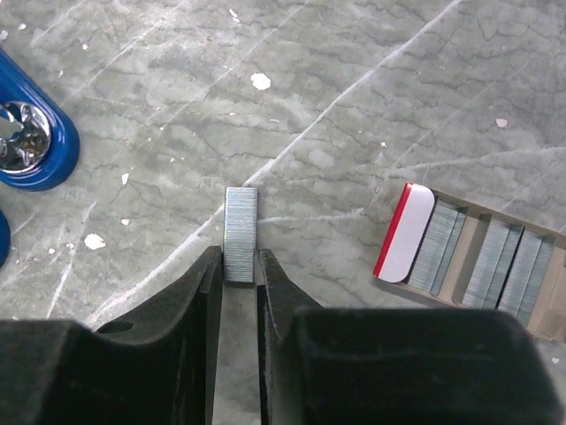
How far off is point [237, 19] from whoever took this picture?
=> About 6.2 in.
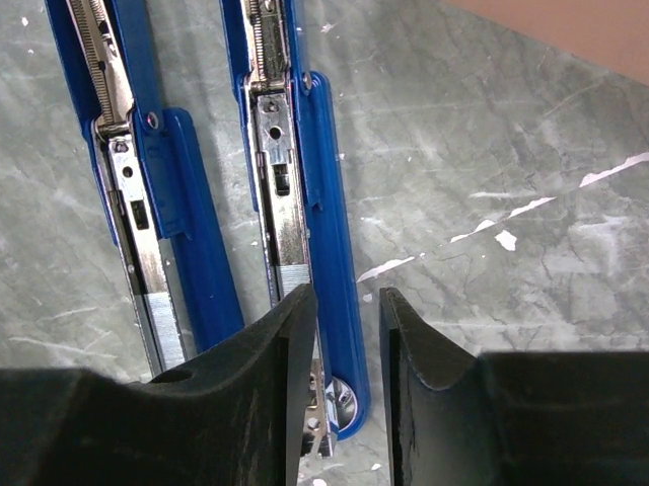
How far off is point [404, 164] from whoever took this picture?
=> About 6.6 in.
